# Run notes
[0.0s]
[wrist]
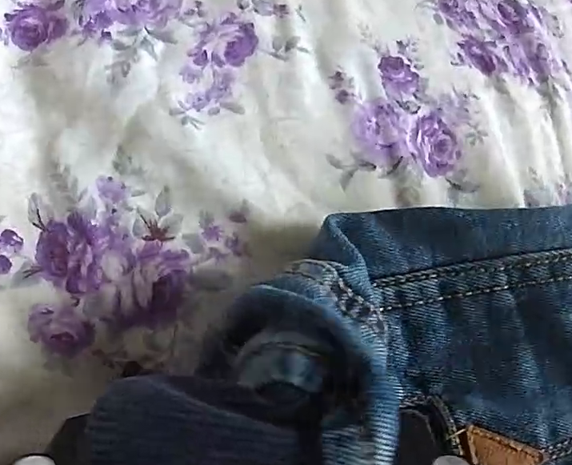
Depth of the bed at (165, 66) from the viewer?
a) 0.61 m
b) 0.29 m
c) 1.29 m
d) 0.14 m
d)

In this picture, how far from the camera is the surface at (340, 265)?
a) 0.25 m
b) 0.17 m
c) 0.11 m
c)

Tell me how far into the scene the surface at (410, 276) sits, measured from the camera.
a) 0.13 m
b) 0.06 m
a)

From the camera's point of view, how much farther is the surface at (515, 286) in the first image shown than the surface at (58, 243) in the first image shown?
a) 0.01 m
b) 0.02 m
b)

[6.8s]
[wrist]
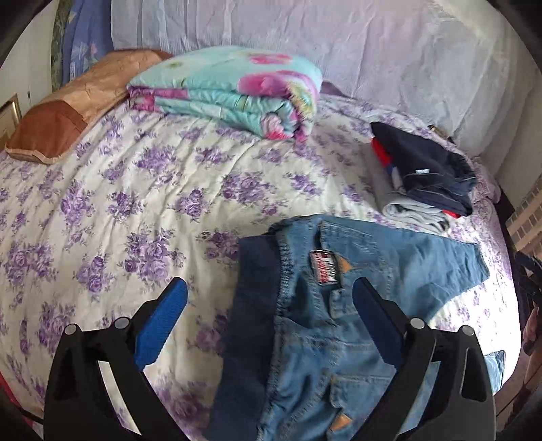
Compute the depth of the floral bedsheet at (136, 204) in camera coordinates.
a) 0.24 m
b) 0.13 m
a)

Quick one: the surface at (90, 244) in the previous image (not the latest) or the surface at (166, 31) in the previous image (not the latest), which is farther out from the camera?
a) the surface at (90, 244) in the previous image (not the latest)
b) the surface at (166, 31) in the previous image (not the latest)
b)

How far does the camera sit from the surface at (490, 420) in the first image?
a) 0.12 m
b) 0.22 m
a)

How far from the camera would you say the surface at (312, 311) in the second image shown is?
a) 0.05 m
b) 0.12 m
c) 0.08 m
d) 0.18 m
d)

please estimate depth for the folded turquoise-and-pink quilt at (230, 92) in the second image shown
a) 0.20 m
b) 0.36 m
b)

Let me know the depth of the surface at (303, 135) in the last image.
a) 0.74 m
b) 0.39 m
b)

